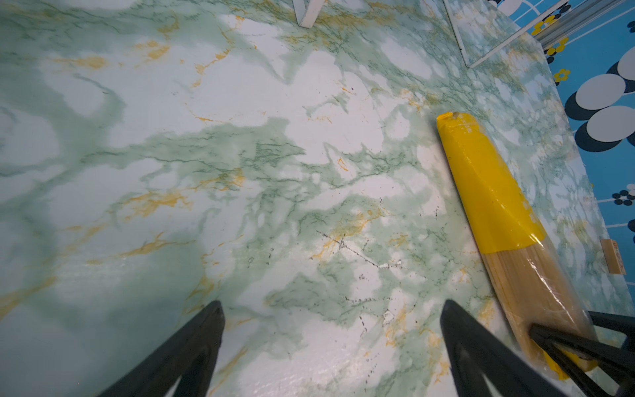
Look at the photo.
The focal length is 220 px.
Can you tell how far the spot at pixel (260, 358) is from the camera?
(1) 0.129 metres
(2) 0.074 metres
1
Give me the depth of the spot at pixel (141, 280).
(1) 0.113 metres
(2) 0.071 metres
1
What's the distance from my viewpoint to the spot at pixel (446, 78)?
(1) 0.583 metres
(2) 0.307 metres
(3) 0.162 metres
2
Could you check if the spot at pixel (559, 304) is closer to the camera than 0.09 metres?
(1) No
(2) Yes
1
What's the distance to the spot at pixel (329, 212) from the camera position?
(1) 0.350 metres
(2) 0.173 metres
2
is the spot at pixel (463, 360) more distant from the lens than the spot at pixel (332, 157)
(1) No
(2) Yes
1
